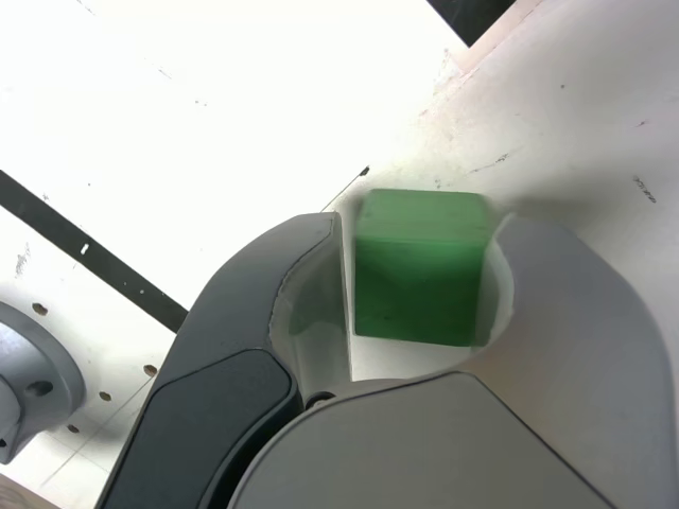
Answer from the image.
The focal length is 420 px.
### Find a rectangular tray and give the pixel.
There isn't a rectangular tray in this view.

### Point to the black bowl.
I can't find the black bowl in this picture.

### depth from camera for pixel (275, 180)
I need it in centimeters.
roughly 16.4 cm

